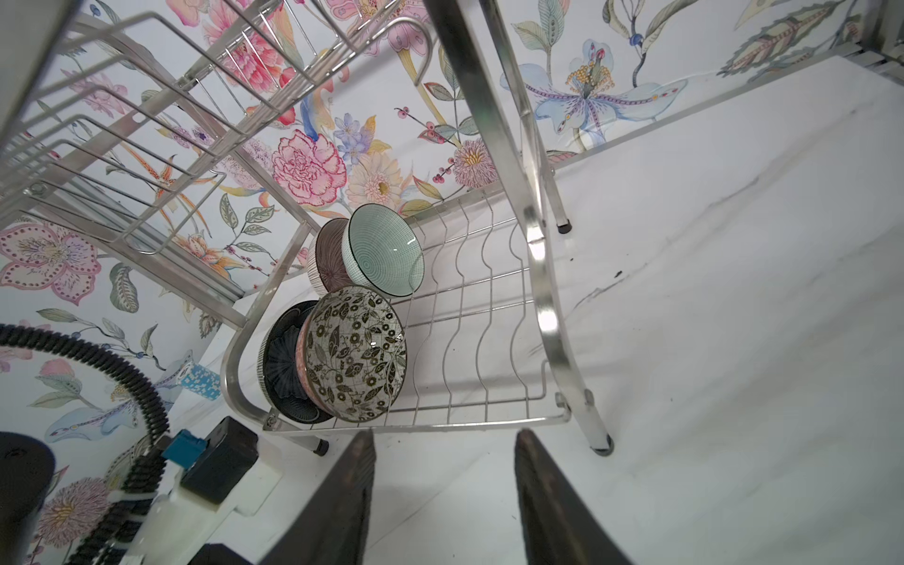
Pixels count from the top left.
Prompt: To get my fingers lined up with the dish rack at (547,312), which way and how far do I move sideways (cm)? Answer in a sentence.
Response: The left/right displacement of the dish rack at (547,312) relative to the tool tip is 6.0 centimeters to the right.

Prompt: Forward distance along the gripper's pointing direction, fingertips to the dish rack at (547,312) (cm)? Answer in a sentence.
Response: Moving straight along its axis, the tool tip reaches the level of the dish rack at (547,312) after 8.0 centimeters.

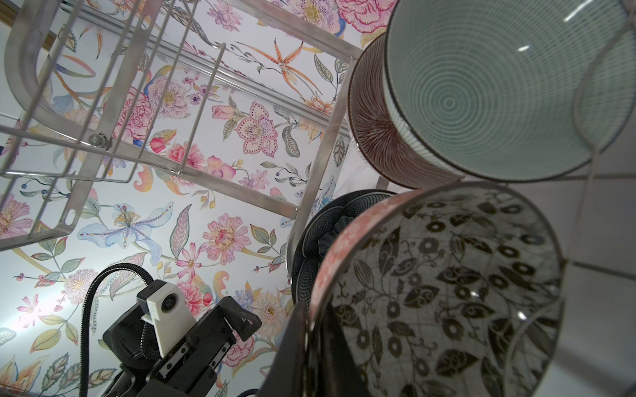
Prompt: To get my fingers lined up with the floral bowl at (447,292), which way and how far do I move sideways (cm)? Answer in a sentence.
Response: The left/right displacement of the floral bowl at (447,292) relative to the tool tip is 8.1 centimeters to the right.

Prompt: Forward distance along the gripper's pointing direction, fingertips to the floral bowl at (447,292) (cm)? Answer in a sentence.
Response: Moving straight along its axis, the tool tip reaches the level of the floral bowl at (447,292) after 2.6 centimeters.

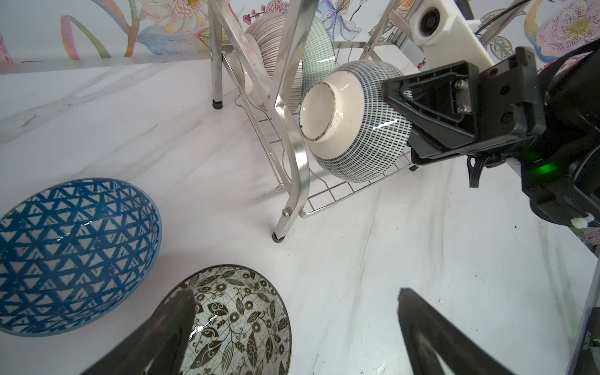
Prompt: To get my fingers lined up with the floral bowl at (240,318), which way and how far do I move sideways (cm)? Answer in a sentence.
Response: The left/right displacement of the floral bowl at (240,318) relative to the tool tip is 5.8 centimeters to the left.

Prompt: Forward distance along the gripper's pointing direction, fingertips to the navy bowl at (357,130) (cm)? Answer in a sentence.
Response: Moving straight along its axis, the tool tip reaches the level of the navy bowl at (357,130) after 11.1 centimeters.

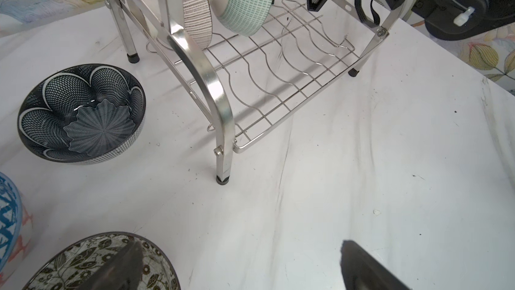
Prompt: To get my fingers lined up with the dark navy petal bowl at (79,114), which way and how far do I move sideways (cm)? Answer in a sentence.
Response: The left/right displacement of the dark navy petal bowl at (79,114) relative to the tool tip is 19.5 centimeters to the left.

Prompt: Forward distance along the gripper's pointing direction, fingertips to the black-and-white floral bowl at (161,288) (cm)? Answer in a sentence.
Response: Moving straight along its axis, the tool tip reaches the level of the black-and-white floral bowl at (161,288) after 4.8 centimeters.

